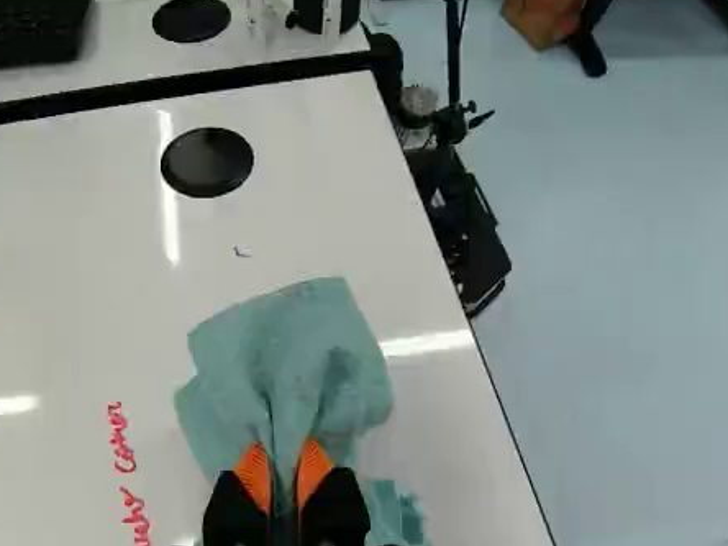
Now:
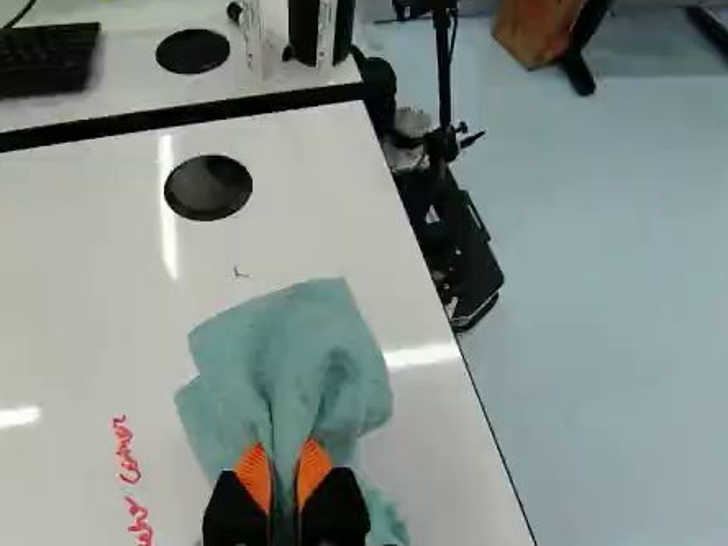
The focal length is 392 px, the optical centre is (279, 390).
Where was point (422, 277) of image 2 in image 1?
[434, 261]
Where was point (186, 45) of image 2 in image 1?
[184, 12]
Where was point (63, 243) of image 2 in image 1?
[54, 221]
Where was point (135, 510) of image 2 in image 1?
[130, 502]
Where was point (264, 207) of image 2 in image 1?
[268, 183]
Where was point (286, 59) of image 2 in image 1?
[290, 27]
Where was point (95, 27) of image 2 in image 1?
out of view
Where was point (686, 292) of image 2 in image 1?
[695, 280]
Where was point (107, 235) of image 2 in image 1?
[101, 213]
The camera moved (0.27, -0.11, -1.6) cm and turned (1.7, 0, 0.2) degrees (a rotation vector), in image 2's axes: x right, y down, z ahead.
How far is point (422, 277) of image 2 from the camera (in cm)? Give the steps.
Same point in image 1: (434, 261)
Lens distortion: small
Corrected for the turn = (434, 261) rotated by (-1.7, 0, -0.2) degrees = (432, 273)
Parallax in x = 432 - 422 = 10 px
Pixels from centre = 432 - 279 = 153 px
Depth = (focal length * move right - pixels from centre * move ahead) / parallax = (392 * 0.27 - 153 * (-1.6)) / 10 = (105.84 - (-244.8)) / 10 = 350.64 / 10 = 35.1 cm
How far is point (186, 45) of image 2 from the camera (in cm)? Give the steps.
Same point in image 1: (184, 12)
Lens distortion: too large to triangulate
Estimated depth ≈ 47.7 cm
